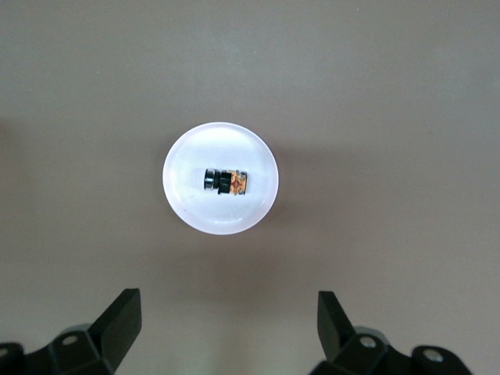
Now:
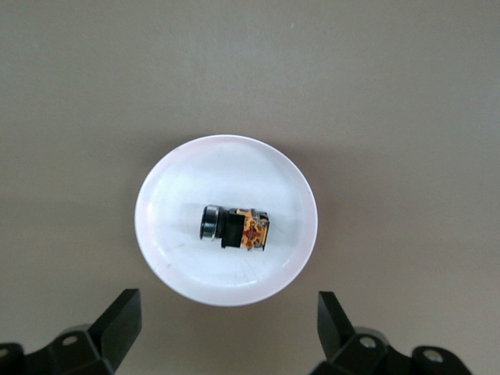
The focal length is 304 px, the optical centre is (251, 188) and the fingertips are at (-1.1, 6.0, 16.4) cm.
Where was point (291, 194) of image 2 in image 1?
[262, 160]
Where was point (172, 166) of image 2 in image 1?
[184, 144]
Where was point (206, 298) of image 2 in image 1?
[210, 230]
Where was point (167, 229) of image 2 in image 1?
[183, 186]
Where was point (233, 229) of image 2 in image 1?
[224, 182]
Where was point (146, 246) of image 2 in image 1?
[170, 197]
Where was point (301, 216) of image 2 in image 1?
[269, 173]
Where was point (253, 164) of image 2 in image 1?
[236, 141]
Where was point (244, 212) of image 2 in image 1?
[231, 171]
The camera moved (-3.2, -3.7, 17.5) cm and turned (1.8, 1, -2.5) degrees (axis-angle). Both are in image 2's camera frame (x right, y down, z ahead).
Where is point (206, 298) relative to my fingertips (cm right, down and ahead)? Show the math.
In image 1: (210, 230)
Lens distortion: small
With the camera's turn undone = (210, 230) rotated by (-1.8, -1, 2.5) degrees = (202, 238)
Shift in y = 238 - 298 = -60 px
Pixels from centre = 238 - 188 = 50 px
Depth = (focal length * move down - pixels from centre * move ahead) / shift = (304 * (-3.7) - 50 * 17.5) / (-60) = (-1124.8 - 875) / (-60) = -1999.8 / (-60) = 33.3 cm
Right of the camera = (x - centre x) * depth / focal length = (206 - 251) * 33.3 / 304 = -4.9 cm
Down from the camera = (y - centre y) * depth / focal length = (298 - 188) * 33.3 / 304 = 12.0 cm
Offset = (right, down, depth) - fingertips = (-4.9, 12.0, 33.3) - (-1.1, 6.0, 16.4) = (-3.8, 6.0, 16.9) cm
Between the fingers? no
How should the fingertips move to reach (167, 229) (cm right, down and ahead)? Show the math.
In image 1: (183, 186)
Lens distortion: small
With the camera's turn undone = (183, 186) rotated by (-1.8, -1, 2.5) degrees = (177, 192)
Shift in y = 192 - 229 = -37 px
Pixels from centre = 192 - 188 = 4 px
Depth = (focal length * move down - pixels from centre * move ahead) / shift = (304 * (-3.7) - 4 * 17.5) / (-37) = (-1124.8 - 70) / (-37) = -1194.8 / (-37) = 32.3 cm
Right of the camera = (x - centre x) * depth / focal length = (167 - 251) * 32.3 / 304 = -8.9 cm
Down from the camera = (y - centre y) * depth / focal length = (229 - 188) * 32.3 / 304 = 4.4 cm
Offset = (right, down, depth) - fingertips = (-8.9, 4.4, 32.3) - (-1.1, 6.0, 16.4) = (-7.8, -1.6, 15.9) cm
Between the fingers? no
